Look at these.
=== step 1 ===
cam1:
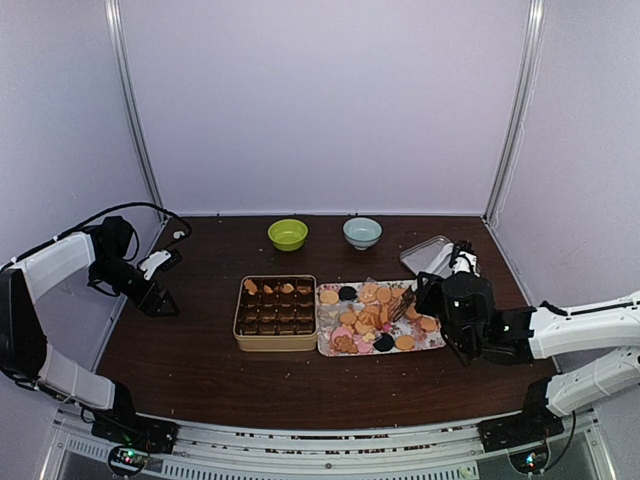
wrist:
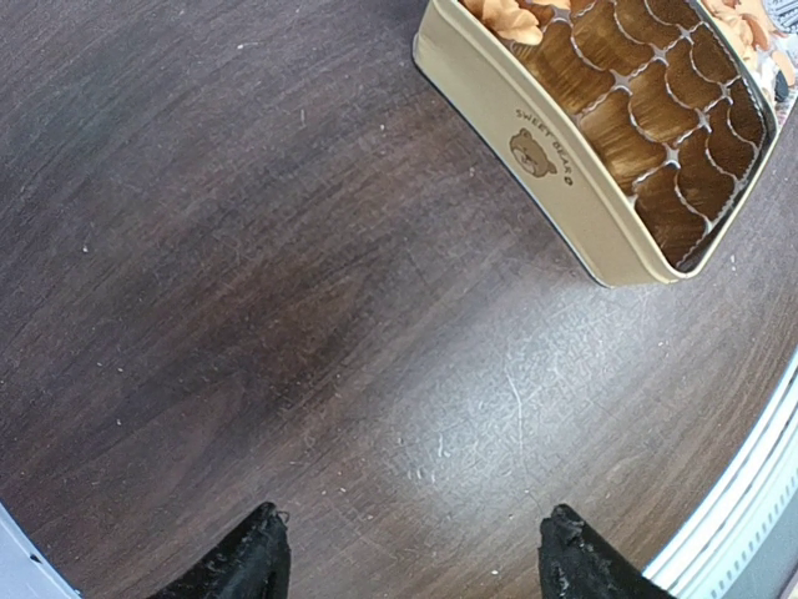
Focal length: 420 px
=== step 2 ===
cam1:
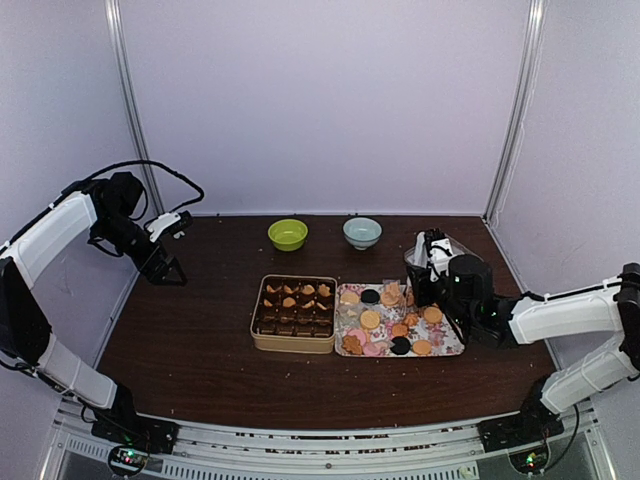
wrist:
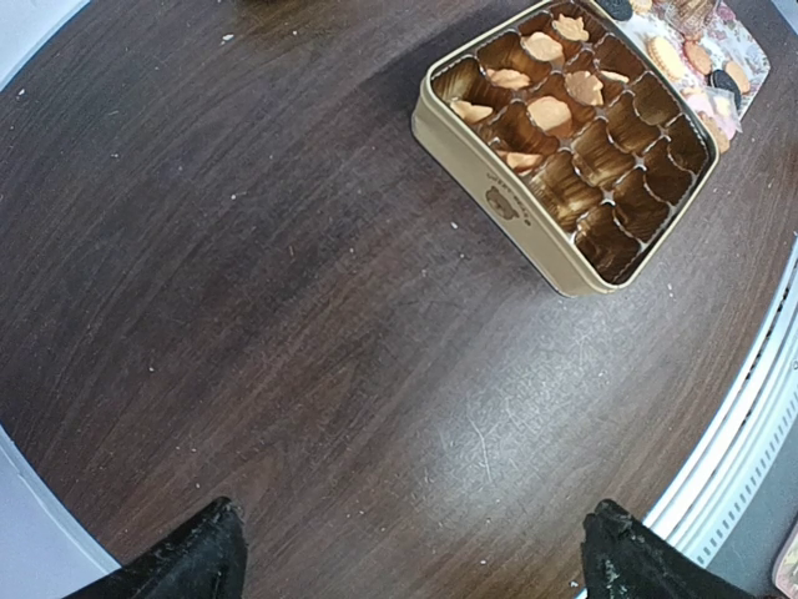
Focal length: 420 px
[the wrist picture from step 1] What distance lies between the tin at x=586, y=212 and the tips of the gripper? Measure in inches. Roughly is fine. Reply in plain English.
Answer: Measured at the fingertips, my distance to the tin at x=586, y=212 is 6 inches.
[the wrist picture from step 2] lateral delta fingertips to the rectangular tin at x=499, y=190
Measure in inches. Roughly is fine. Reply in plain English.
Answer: For the fingers to line up with the rectangular tin at x=499, y=190, the hand should shift 2 inches to the right.
